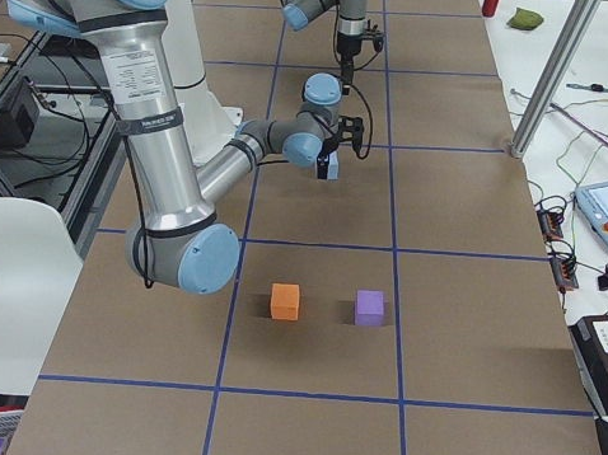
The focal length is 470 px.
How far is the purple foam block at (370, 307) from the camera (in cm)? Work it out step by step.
True size ~ 8.7 cm
Opposite edges: (370, 289), (370, 325)
Apparent size = 325 - 289 = 36 px
Distance = focal length * true size / apparent size = 470 * 8.7 / 36 = 113.6 cm
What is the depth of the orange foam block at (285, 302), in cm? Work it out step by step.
True size ~ 8.5 cm
Opposite edges: (285, 284), (285, 319)
Apparent size = 319 - 284 = 35 px
Distance = focal length * true size / apparent size = 470 * 8.5 / 35 = 114.1 cm
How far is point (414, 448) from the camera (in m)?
0.948
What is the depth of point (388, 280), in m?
1.181
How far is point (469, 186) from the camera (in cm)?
136.4
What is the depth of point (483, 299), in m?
1.150
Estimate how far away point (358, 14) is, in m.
1.296
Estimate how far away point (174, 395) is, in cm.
101.0
